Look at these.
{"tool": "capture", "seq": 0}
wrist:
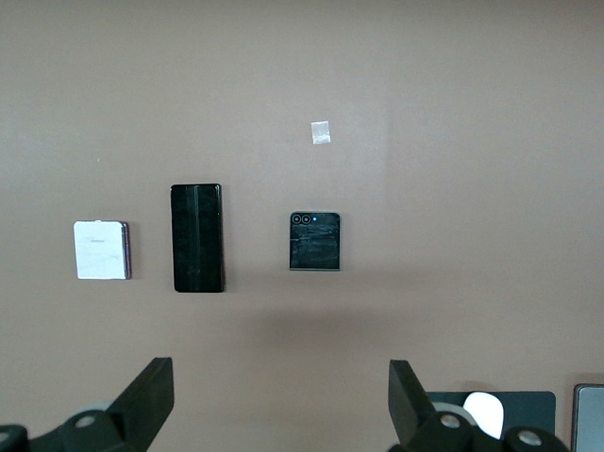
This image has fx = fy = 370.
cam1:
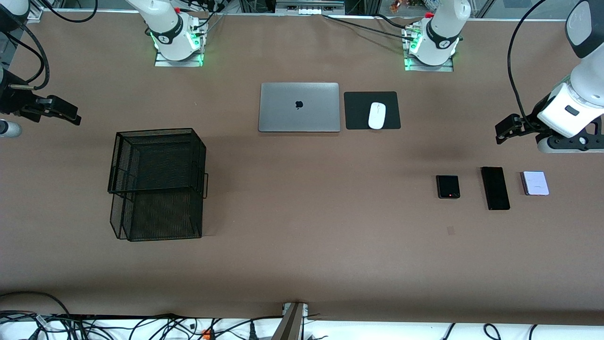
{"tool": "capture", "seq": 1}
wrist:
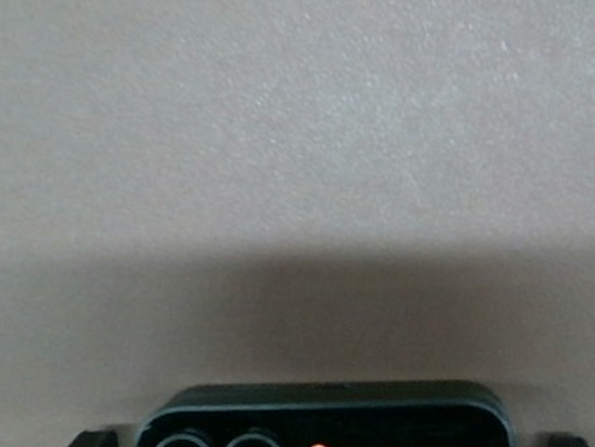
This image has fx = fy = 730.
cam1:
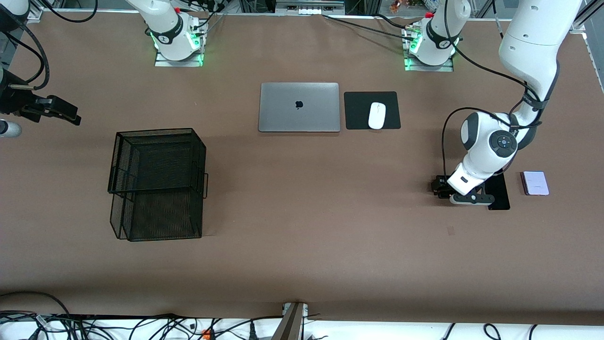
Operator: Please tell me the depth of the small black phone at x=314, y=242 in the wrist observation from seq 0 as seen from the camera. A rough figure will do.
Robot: 52 cm
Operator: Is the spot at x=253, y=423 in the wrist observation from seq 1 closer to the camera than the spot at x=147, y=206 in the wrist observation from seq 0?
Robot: Yes
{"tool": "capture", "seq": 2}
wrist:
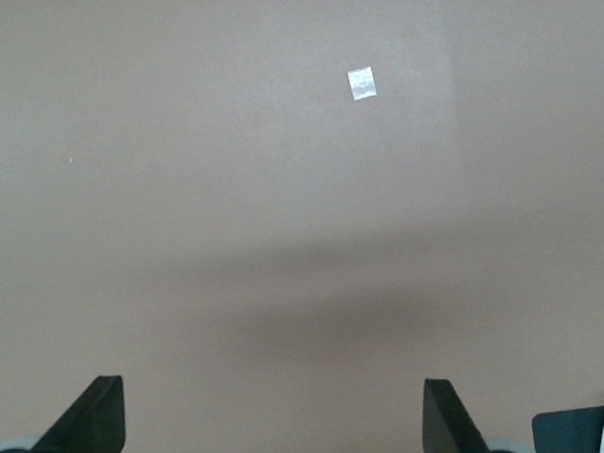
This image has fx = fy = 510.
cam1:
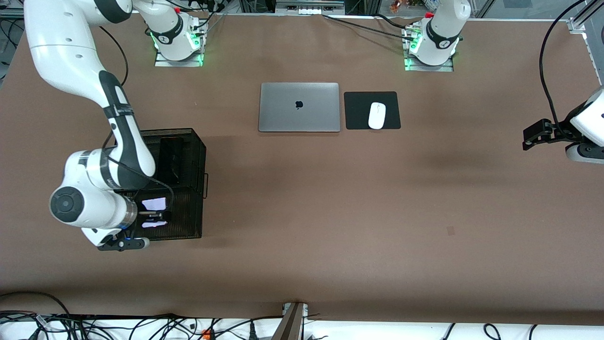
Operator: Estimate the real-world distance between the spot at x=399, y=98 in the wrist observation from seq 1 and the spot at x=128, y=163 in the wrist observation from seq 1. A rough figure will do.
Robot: 6 cm
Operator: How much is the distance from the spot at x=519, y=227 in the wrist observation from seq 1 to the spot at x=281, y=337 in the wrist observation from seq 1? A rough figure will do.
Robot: 5 cm
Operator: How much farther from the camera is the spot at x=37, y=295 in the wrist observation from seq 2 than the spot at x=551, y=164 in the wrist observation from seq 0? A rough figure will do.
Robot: 8 cm
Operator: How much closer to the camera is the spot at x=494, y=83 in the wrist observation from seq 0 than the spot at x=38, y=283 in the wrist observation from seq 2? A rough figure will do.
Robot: 9 cm
